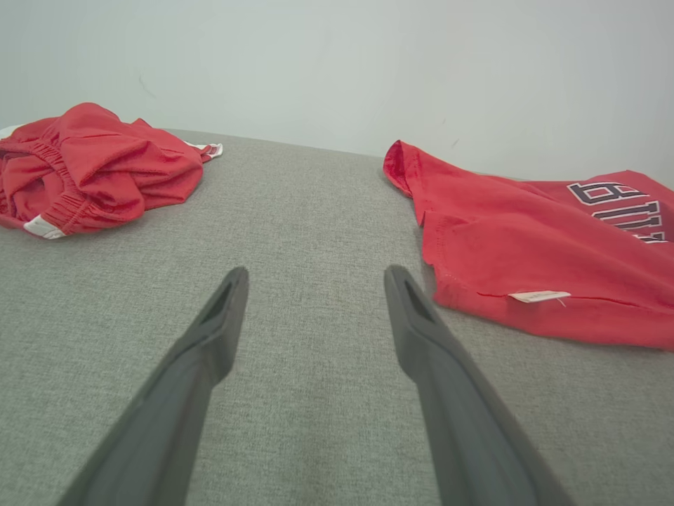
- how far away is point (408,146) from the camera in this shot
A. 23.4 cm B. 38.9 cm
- B.
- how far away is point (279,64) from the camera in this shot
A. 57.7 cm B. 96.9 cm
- A.
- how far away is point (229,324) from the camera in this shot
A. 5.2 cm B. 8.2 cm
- B.
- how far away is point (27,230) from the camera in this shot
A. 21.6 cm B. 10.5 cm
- A.
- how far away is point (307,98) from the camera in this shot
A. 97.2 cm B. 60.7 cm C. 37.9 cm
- B.
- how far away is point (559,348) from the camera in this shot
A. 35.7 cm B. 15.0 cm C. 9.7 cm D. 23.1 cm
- D.
